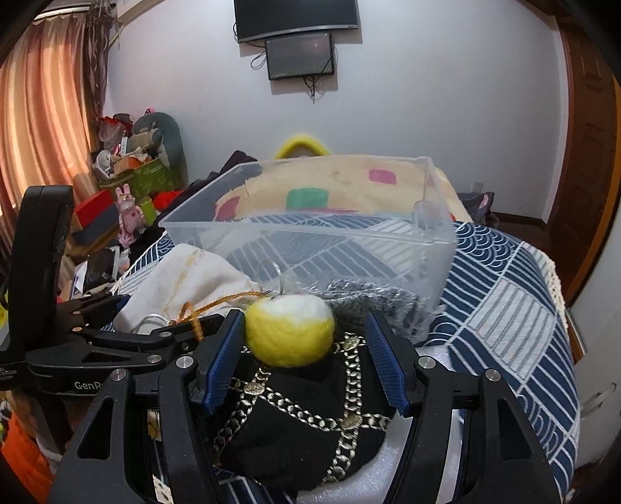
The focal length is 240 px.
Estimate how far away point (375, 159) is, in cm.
25.2
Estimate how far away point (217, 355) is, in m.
0.08
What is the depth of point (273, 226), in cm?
16.1
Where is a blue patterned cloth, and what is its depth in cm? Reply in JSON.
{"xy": [499, 319], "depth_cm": 13.9}
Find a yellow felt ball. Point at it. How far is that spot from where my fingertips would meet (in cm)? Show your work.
Where the fingertips would meet: pixel (306, 323), depth ≈ 12.9 cm
Yellow felt ball: pixel (290, 329), depth ≈ 10.3 cm
Forward = object depth − fingertip depth = 10.3 − 12.9 = -2.6 cm
Right of the fingertips ≈ -0.7 cm
Down from the fingertips ≈ -0.5 cm
Distance = √(forward² + right² + down²) = √((-2.6)² + (-0.7)² + (-0.5)²) = 2.7 cm
